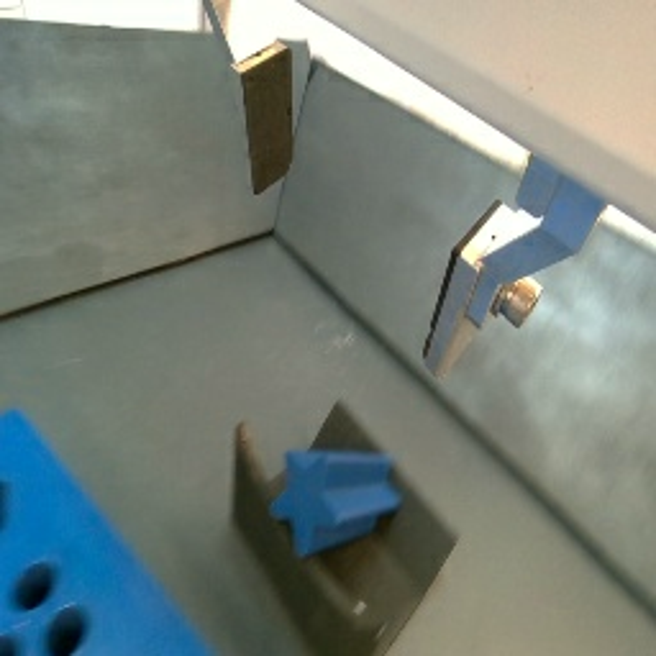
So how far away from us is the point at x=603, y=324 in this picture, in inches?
14.4in.
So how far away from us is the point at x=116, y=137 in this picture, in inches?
17.1in.
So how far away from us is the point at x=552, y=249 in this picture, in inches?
3.4in.
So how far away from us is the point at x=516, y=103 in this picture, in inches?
2.6in.
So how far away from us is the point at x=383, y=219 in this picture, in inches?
19.2in.
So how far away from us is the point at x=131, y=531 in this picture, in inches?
10.7in.
